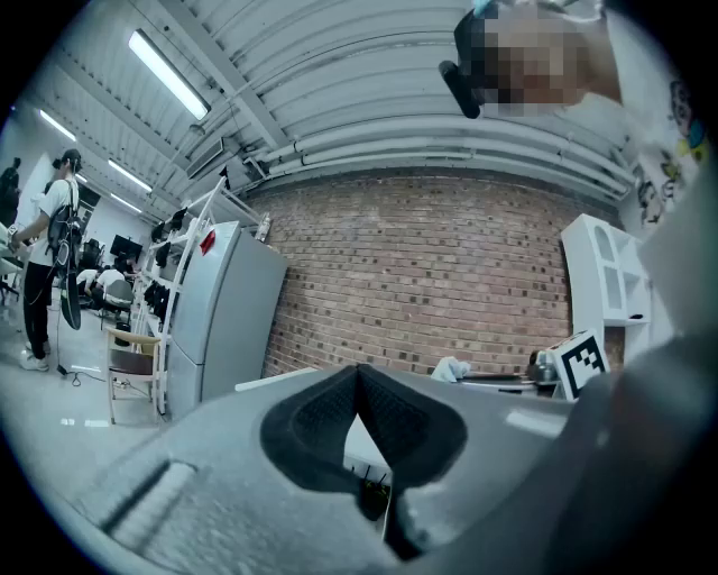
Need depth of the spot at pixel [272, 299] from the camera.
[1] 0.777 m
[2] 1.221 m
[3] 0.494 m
[2]
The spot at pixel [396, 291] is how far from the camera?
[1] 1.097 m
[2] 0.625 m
[1]
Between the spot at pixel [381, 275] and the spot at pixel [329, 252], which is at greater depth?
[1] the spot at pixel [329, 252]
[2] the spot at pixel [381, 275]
[1]
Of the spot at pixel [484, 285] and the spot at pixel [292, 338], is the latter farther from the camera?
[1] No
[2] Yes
[2]
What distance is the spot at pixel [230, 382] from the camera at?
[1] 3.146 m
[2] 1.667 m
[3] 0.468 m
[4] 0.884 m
[4]
